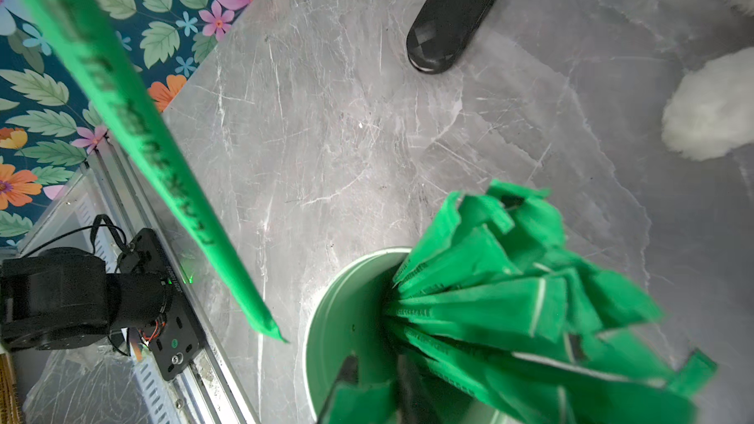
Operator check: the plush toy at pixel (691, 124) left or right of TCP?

I'd say right.

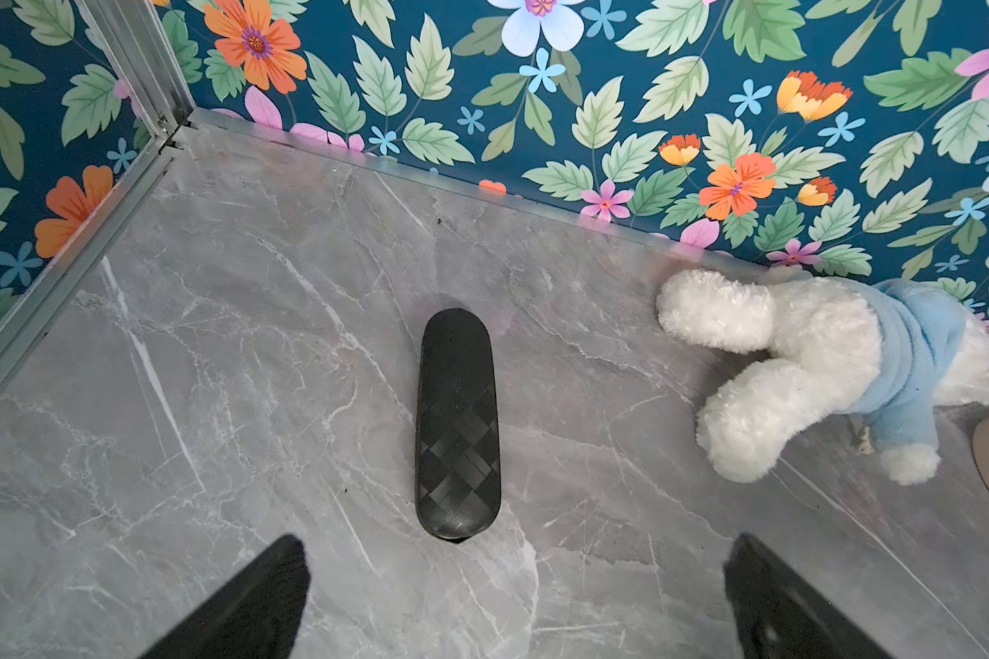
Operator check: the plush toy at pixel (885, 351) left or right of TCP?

I'd say right.

